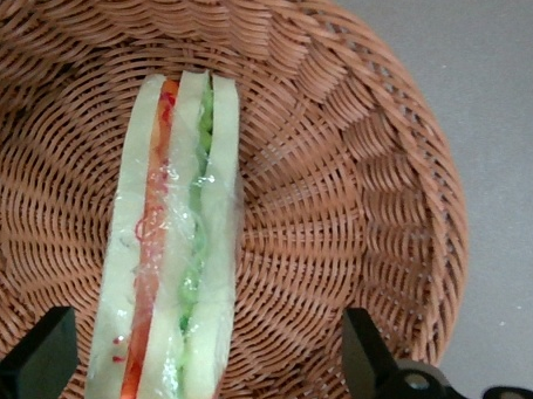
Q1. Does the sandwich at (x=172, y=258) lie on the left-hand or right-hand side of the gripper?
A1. Left.

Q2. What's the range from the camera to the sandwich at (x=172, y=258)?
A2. ~6.7 inches.

